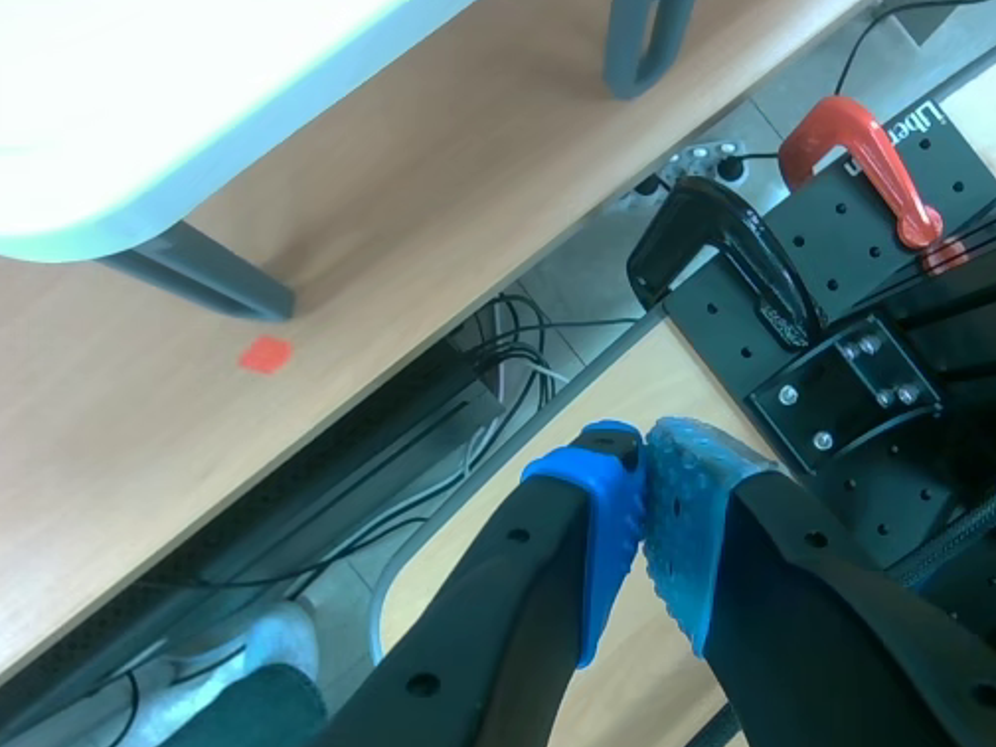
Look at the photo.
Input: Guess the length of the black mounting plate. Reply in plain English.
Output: The span of the black mounting plate along its longest direction is 7.9 centimeters.
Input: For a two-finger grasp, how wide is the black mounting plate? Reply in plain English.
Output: The black mounting plate measures 5.2 centimeters across.
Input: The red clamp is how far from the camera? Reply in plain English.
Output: The red clamp has a depth from the camera of 41.1 centimeters.
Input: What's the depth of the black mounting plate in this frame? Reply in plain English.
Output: From the viewpoint of this photo, the black mounting plate is 39.9 centimeters away.
